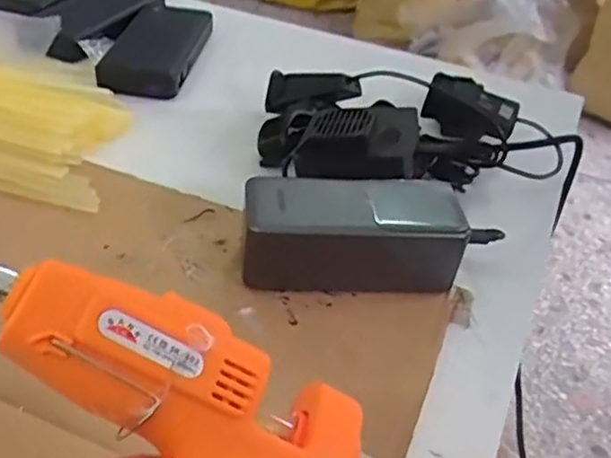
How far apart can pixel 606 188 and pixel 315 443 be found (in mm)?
2063

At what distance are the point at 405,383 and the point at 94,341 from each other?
0.712 ft

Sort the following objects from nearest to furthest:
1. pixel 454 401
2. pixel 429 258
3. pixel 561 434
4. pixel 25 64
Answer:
pixel 454 401 → pixel 429 258 → pixel 25 64 → pixel 561 434

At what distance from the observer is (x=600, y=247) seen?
1761 mm

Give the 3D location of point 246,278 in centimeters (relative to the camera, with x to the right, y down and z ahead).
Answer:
(-3.5, 3.0, 38.8)

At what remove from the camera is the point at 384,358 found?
0.357 meters

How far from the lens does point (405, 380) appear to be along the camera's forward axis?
0.351 metres

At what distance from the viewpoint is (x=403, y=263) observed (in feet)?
1.262

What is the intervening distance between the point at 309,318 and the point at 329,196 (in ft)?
0.243

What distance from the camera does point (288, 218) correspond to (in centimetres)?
36.9

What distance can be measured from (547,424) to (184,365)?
50.23 inches

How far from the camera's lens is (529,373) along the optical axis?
1.370 metres

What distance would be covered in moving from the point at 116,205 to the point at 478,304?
247 millimetres

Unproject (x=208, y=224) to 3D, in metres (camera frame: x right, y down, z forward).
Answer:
(-0.065, -0.003, 0.437)

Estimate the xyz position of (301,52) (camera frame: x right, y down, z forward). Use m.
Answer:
(-0.005, -0.209, 0.769)

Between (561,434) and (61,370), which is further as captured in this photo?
(561,434)

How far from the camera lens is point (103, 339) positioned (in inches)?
6.70

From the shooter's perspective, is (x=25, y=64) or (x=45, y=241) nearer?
(x=45, y=241)

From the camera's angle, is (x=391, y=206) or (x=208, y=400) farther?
(x=391, y=206)

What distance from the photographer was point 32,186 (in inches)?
17.76

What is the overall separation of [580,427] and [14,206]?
120.1 centimetres

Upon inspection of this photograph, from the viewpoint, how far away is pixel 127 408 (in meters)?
0.170

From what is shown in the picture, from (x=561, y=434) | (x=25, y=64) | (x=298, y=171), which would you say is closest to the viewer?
(x=298, y=171)
